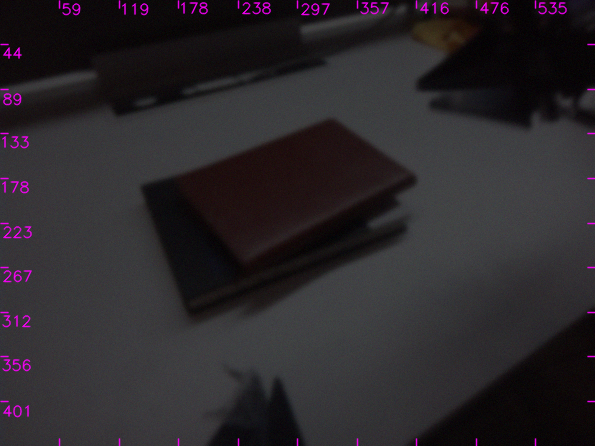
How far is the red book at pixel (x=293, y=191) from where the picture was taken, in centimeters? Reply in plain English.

The camera is separated from the red book at pixel (x=293, y=191) by 43.4 cm.

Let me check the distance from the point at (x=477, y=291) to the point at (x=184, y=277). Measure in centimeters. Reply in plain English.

The 3D distance between the point at (x=477, y=291) and the point at (x=184, y=277) comes to 27.5 cm.

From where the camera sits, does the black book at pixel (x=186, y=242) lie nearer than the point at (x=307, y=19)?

yes

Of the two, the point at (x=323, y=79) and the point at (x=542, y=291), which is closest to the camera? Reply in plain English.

Looking at the point at (x=323, y=79) and the point at (x=542, y=291), the camera sits closer to the point at (x=542, y=291).

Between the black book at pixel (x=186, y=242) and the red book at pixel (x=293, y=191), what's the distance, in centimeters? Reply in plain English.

The distance of the black book at pixel (x=186, y=242) from the red book at pixel (x=293, y=191) is about 11.7 cm.

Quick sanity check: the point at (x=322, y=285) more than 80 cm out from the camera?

no

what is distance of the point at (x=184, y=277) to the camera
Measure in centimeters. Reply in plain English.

The point at (x=184, y=277) has a depth from the camera of 38.1 cm.

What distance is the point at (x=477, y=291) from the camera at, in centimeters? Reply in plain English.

From the look of it, the point at (x=477, y=291) is 40.5 cm from the camera.

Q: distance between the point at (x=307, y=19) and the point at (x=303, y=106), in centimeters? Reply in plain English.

The distance of the point at (x=307, y=19) from the point at (x=303, y=106) is about 27.1 cm.

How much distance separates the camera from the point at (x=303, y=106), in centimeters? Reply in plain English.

The range from the camera to the point at (x=303, y=106) is 65.1 cm.

